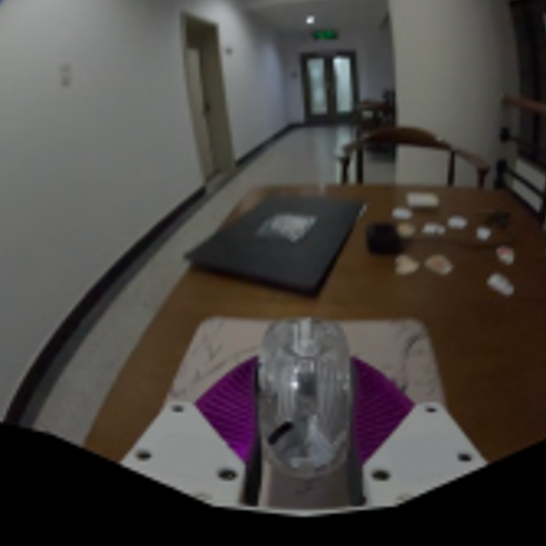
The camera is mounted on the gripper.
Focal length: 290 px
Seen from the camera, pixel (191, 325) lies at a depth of 35 cm.
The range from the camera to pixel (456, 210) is 51 cm.
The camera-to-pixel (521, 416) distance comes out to 16 cm.
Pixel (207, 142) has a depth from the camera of 341 cm.
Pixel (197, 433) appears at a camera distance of 9 cm.
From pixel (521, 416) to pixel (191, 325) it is 39 cm.
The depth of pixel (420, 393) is 22 cm.
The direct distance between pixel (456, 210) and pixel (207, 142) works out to 353 cm.
